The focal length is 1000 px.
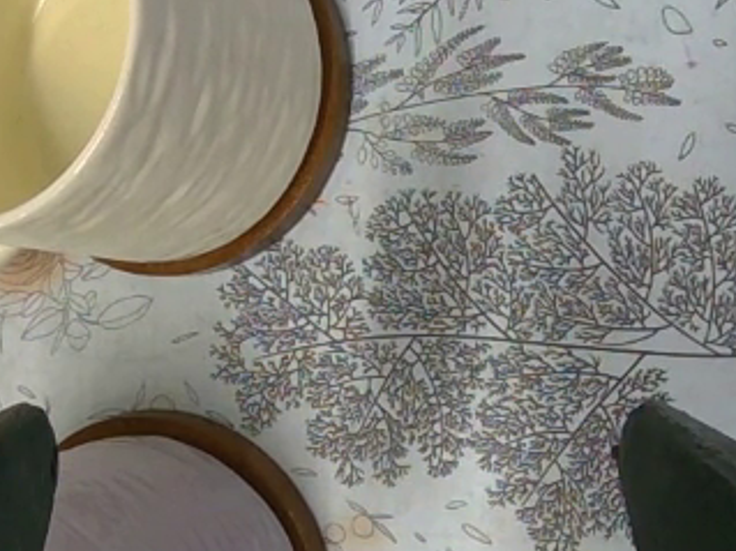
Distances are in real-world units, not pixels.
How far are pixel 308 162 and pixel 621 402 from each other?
10.6cm

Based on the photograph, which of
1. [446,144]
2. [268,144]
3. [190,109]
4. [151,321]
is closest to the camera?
[190,109]

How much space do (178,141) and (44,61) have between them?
9.1cm

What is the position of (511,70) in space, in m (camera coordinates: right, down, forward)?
(0.038, -0.055, 0.269)

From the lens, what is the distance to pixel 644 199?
0.259 meters

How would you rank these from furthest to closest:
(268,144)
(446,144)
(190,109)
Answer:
(446,144) > (268,144) > (190,109)

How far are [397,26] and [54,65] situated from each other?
0.099m

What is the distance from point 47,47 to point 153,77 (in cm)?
10.0

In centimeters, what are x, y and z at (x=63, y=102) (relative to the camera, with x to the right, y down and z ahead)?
(-8.8, -5.0, 28.6)

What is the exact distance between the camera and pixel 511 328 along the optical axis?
10.64 inches

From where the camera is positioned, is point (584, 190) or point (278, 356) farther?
point (278, 356)

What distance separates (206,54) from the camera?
0.215m

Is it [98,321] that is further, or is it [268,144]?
[98,321]

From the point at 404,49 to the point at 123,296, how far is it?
11.4 cm

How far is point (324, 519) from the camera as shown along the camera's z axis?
0.946 feet

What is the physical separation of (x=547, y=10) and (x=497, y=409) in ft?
0.352

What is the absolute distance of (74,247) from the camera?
0.755ft

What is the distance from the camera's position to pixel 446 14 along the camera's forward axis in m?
0.274

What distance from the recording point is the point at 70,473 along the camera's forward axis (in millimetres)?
247

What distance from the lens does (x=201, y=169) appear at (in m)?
0.231

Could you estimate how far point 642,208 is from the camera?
0.850 feet

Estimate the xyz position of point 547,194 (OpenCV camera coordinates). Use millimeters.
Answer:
(47, -21, 267)

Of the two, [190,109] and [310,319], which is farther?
[310,319]
